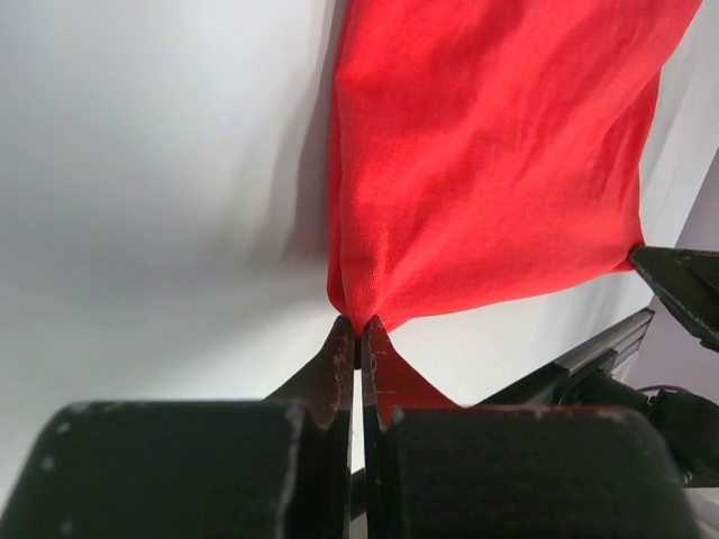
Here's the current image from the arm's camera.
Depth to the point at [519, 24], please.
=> 6.8 in
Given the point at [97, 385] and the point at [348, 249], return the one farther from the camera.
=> the point at [348, 249]
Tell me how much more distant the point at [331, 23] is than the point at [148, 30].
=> 1.2 in
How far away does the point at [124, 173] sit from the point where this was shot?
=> 4.1 in
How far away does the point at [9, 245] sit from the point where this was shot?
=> 3.7 in
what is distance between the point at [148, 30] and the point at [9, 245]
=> 2.2 in
